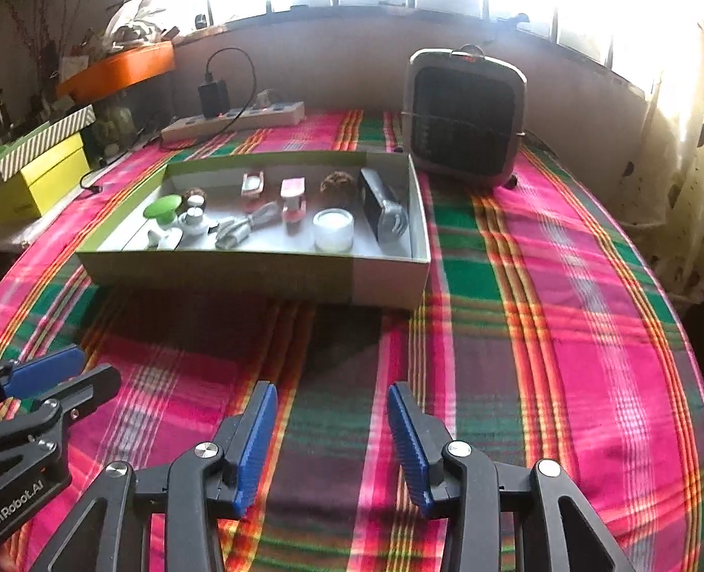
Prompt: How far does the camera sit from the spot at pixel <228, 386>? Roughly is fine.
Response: Close to 14 cm.

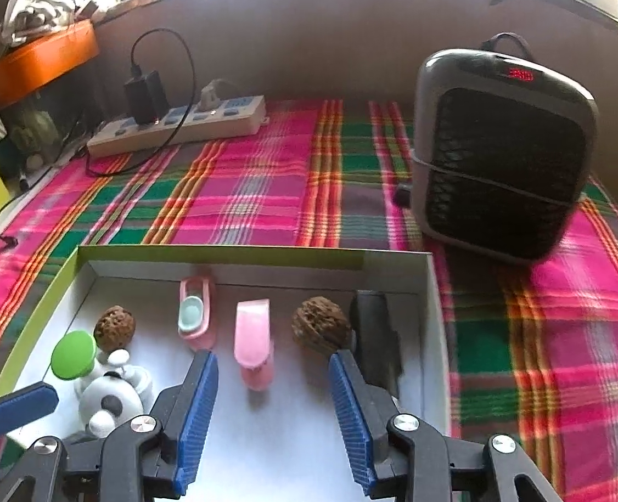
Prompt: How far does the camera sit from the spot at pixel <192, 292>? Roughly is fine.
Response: Close to 19 cm.

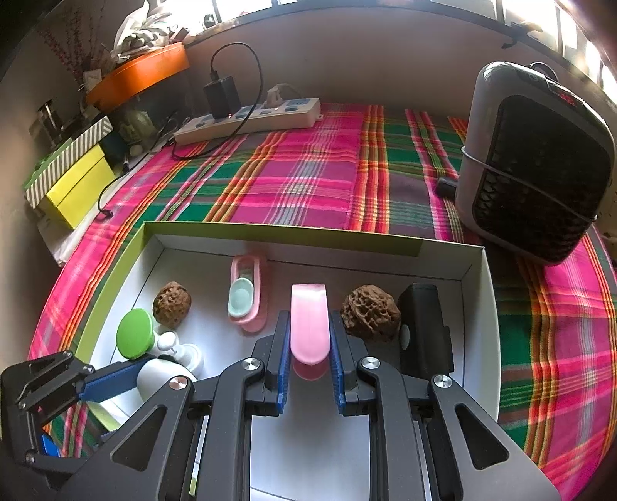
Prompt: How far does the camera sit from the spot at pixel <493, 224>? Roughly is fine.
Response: Close to 12 cm.

